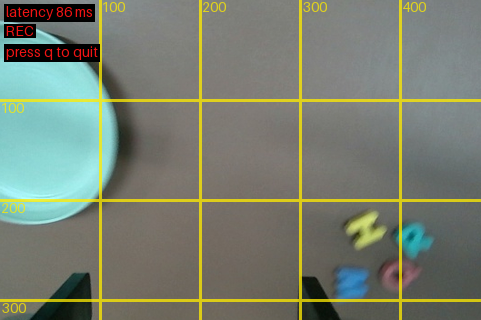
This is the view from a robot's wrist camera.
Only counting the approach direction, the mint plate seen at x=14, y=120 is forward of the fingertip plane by 20.2 centimetres.
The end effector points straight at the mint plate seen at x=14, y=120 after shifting 19.8 centimetres to the left and 8.6 centimetres up.
